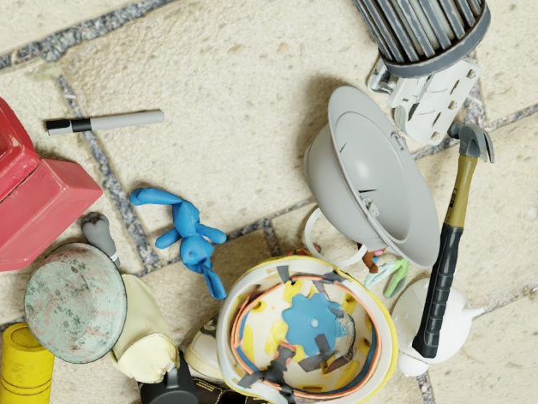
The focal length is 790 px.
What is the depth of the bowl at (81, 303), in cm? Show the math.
Edges: (75, 242), (75, 363)
Real size ≈ 15.4 cm
Size in pixels = 363 − 242 = 121 px
Depth = focal length × real size ÷ size in pixels = 790 × 15.4 ÷ 121 = 100.5 cm
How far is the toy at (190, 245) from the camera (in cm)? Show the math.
Edges: (129, 200), (220, 280)
Real size ≈ 16.1 cm
Size in pixels = √((220 − 129)² + (280 − 200)²) = 121 px
Depth = focal length × real size ÷ size in pixels = 790 × 16.1 ÷ 121 = 105.1 cm
